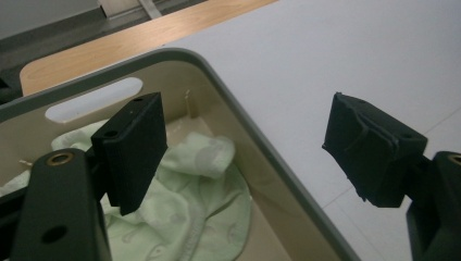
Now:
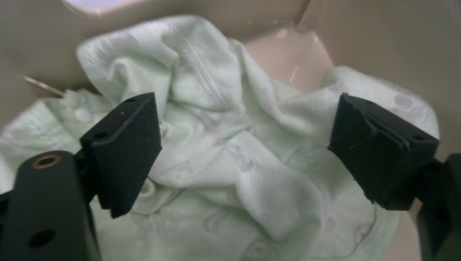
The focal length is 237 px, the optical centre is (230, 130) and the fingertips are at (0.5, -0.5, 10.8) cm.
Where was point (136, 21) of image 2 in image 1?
[86, 124]
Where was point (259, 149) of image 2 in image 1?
[155, 184]
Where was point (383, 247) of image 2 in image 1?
[243, 239]
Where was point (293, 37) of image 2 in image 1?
[187, 121]
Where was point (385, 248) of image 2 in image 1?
[244, 239]
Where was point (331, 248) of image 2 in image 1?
[211, 247]
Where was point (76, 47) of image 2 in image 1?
[51, 140]
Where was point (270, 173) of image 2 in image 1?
[160, 197]
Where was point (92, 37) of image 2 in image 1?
[61, 134]
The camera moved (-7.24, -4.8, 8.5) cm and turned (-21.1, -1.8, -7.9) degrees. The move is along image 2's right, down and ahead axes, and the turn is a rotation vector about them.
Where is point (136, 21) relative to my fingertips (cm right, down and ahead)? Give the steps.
In image 1: (86, 124)
Lens distortion: small
With the camera's turn undone = (86, 124) rotated by (21.1, 1.8, 7.9) degrees = (91, 11)
Disparity in x = 91 - 136 = -45 px
Pixels from centre = 91 - 230 = -139 px
Depth = (focal length · move right - pixels from centre · move ahead) / disparity = (237 · (-7.24) - (-139) · 8.5) / (-45) = (-1715.88 - (-1181.5)) / (-45) = -534.38 / (-45) = 11.9 cm
Right of the camera = (x - centre x) · depth / focal length = (136 - 230) · 11.9 / 237 = -4.7 cm
Down from the camera = (y - centre y) · depth / focal length = (21 - 130) · 11.9 / 237 = -5.5 cm
Offset = (right, down, depth) - fingertips = (-4.7, -5.5, 11.9) - (0.5, -0.5, 10.8) = (-5.2, -5.0, 1.1) cm
Would the fingertips close on that exact spot? no
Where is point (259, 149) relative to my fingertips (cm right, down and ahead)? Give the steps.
In image 1: (155, 184)
Lens distortion: small
With the camera's turn undone = (155, 184) rotated by (21.1, 1.8, 7.9) degrees = (163, 86)
Disparity in x = 163 - 259 = -96 px
Pixels from centre = 163 - 230 = -67 px
Depth = (focal length · move right - pixels from centre · move ahead) / disparity = (237 · (-7.24) - (-67) · 8.5) / (-96) = (-1715.88 - (-569.5)) / (-96) = -1146.38 / (-96) = 11.9 cm
Right of the camera = (x - centre x) · depth / focal length = (259 - 230) · 11.9 / 237 = 1.5 cm
Down from the camera = (y - centre y) · depth / focal length = (149 - 130) · 11.9 / 237 = 1.0 cm
Offset = (right, down, depth) - fingertips = (1.5, 1.0, 11.9) - (0.5, -0.5, 10.8) = (1.0, 1.5, 1.1) cm
Would the fingertips close on that exact spot? maybe
